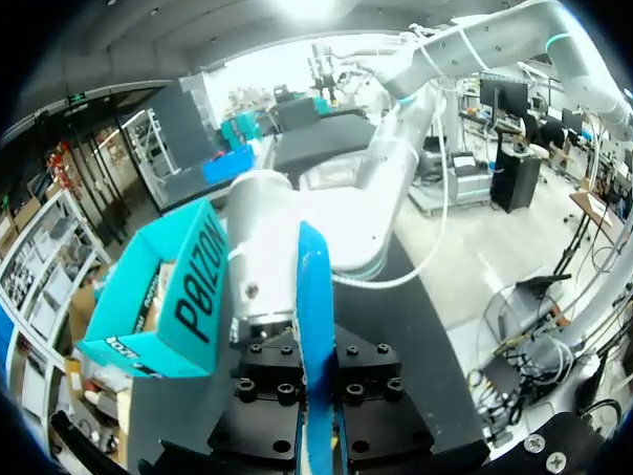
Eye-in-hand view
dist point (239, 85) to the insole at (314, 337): 5.89 metres
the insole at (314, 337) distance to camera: 0.08 metres
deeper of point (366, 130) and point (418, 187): point (418, 187)
